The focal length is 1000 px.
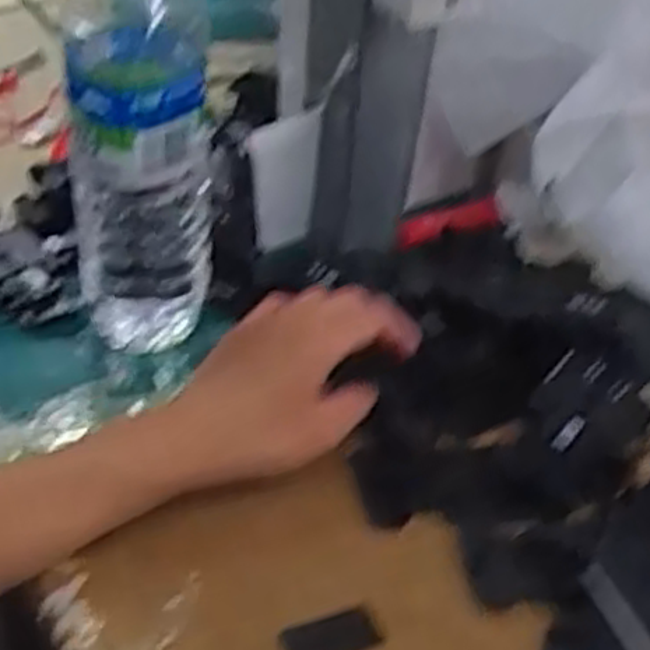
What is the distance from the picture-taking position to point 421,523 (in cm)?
44.8

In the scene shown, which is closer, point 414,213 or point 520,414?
point 520,414

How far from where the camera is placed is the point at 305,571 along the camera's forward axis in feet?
1.369

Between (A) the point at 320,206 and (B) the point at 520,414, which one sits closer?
(B) the point at 520,414

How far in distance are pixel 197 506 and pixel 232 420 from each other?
0.147ft

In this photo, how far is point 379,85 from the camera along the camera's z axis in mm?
534

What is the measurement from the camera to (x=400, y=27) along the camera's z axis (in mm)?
501

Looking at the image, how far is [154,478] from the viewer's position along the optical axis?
1.365 ft

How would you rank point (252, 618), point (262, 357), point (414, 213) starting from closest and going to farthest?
point (252, 618) → point (262, 357) → point (414, 213)

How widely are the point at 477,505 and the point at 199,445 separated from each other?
0.436ft

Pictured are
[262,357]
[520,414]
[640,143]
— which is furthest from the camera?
[640,143]

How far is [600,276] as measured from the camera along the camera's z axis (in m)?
0.606

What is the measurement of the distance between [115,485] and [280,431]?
0.247ft

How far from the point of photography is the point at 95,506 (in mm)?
408

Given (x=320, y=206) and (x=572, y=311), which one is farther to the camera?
(x=320, y=206)

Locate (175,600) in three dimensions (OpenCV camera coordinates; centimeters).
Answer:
(-6.1, 11.4, 40.0)

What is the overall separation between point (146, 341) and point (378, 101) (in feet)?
0.575

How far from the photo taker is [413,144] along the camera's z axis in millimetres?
595

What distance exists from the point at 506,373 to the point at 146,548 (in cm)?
19.9

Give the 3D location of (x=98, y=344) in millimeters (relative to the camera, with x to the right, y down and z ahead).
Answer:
(-124, 10, 539)

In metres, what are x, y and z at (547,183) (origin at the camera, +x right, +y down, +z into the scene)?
(0.121, -0.076, 0.576)

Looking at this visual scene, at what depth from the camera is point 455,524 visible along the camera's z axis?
45.3cm

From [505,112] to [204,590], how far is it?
1.134 ft
